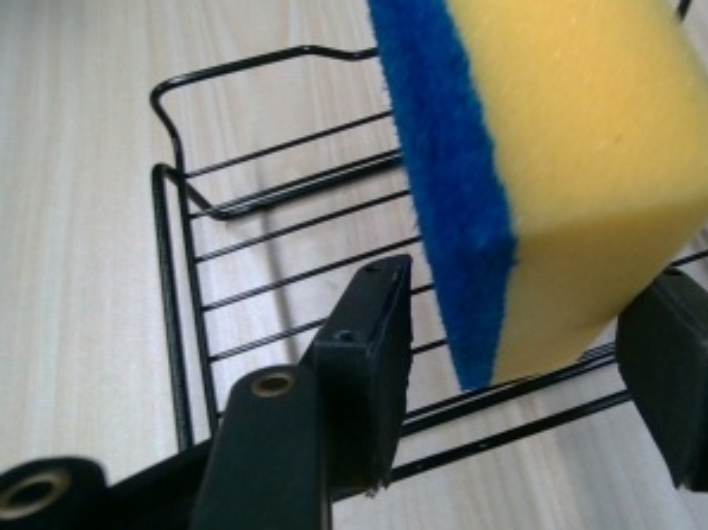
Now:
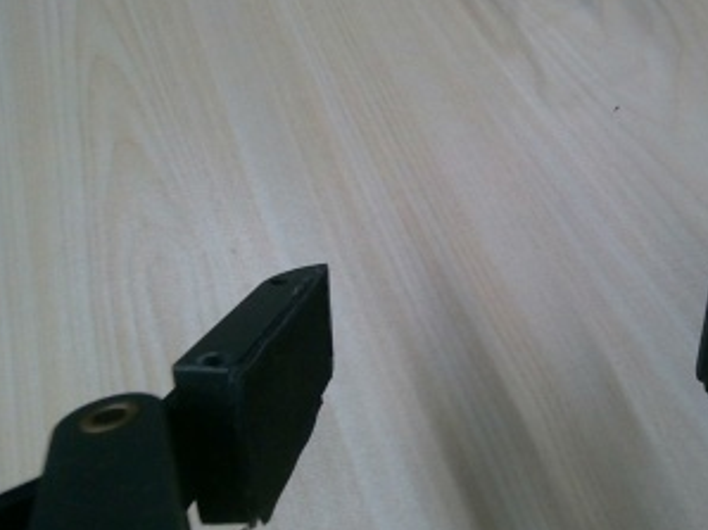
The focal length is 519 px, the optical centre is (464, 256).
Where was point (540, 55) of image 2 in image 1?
out of view
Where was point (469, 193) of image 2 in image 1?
out of view
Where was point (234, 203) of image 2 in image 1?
out of view
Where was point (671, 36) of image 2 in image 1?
out of view
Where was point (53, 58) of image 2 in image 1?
out of view
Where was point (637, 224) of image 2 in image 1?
out of view
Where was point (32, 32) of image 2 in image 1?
out of view
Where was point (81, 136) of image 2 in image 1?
out of view
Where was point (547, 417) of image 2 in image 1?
out of view
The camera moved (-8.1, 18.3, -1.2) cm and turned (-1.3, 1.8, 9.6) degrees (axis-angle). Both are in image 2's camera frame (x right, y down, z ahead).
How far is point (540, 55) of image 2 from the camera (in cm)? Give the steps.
Match in image 1: out of view, so can't triangulate
Estimated depth ≈ 17.7 cm
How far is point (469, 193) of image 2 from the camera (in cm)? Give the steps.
Match in image 1: out of view, so can't triangulate
Estimated depth ≈ 16.1 cm
